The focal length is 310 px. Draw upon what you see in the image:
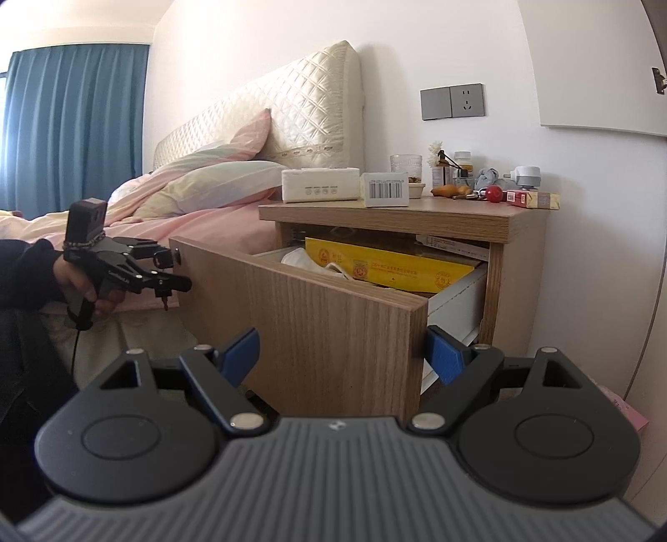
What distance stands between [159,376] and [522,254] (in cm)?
40.1

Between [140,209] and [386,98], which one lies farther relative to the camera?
[386,98]

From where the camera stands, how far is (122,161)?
245.3cm

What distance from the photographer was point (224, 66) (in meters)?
1.31

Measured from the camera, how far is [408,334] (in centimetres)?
11.4

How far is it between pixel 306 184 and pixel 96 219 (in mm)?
342

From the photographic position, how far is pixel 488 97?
60.9cm

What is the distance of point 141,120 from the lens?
8.291ft

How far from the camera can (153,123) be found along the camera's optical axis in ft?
7.49

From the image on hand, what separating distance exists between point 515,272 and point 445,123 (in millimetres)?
520

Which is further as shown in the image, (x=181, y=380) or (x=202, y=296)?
(x=202, y=296)

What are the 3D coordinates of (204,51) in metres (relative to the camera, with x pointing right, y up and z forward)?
(-0.819, 1.265, 1.454)

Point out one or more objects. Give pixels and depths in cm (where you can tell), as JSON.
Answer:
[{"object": "blue curtain", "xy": [75, 125]}, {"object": "cream quilted headboard cushion", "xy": [292, 113], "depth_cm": 86.3}]

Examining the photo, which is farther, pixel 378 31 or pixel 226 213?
pixel 378 31

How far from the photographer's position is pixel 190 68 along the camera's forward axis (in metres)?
1.61

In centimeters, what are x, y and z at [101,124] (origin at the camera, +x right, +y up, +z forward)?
(-232.4, 130.8, 215.7)

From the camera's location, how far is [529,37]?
47.1cm

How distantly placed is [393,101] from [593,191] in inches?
22.59
